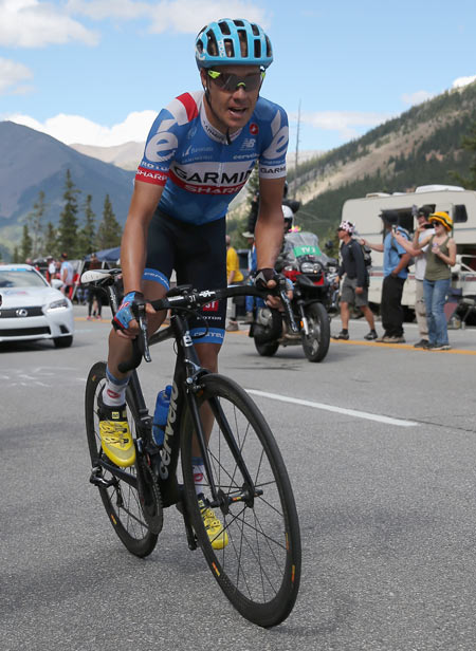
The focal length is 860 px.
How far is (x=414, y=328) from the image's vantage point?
685 inches

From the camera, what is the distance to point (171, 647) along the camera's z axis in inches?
107

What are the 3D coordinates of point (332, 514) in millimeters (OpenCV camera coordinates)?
(462, 921, 4176)

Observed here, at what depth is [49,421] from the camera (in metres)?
7.25

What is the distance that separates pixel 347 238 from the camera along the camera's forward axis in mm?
13891

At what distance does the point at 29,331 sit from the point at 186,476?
1143 centimetres

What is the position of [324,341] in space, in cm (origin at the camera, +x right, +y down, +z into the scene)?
(111, 21, 1105)

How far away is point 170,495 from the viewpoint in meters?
3.25

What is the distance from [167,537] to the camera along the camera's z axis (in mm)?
3916

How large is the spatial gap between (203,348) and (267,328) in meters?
8.21

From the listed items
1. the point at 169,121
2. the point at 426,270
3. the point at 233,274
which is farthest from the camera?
the point at 233,274

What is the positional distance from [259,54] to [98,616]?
6.91ft

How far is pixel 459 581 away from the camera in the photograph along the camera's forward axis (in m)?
3.22

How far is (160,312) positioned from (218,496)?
70 centimetres

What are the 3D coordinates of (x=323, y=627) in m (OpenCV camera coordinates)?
(0.28, 1.00, 2.83)

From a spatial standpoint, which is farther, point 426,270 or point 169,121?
point 426,270

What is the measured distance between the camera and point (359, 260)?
1386 cm

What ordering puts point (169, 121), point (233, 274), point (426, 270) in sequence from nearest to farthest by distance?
point (169, 121) < point (426, 270) < point (233, 274)

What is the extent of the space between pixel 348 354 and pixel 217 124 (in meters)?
9.01

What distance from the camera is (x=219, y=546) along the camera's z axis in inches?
121

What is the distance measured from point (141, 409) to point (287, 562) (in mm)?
1121

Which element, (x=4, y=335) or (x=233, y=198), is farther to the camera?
(x=4, y=335)

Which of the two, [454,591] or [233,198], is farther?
[233,198]
